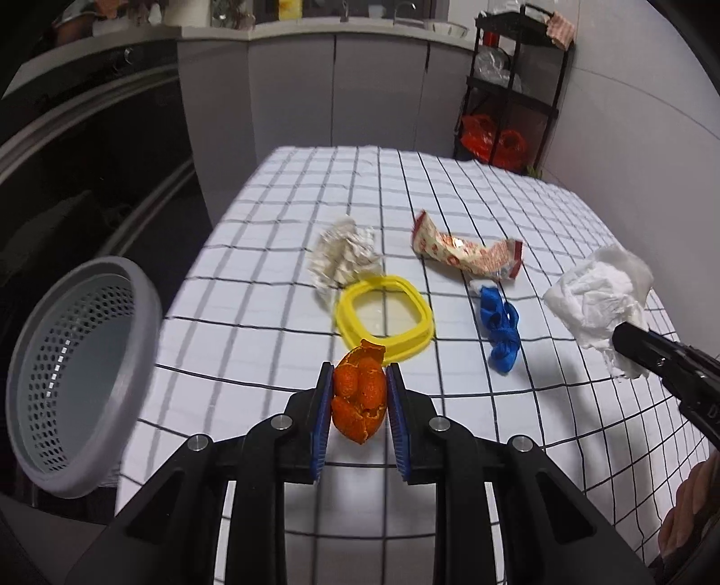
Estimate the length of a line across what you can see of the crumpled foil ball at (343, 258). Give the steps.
Physical size ~ 6.3 cm
Endpoints: (312, 281), (374, 237)
Size in pixels = sqrt((374 - 312)**2 + (281 - 237)**2) = 76 px
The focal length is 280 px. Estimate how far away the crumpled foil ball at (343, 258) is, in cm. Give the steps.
Depth = focal length * physical size / size in pixels = 280 * 6.3 / 76 = 23.2 cm
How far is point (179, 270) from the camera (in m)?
0.632
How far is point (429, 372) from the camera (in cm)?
18.6
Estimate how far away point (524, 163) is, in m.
0.728
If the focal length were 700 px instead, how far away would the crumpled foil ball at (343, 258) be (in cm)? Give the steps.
Depth = focal length * physical size / size in pixels = 700 * 6.3 / 76 = 58.0 cm
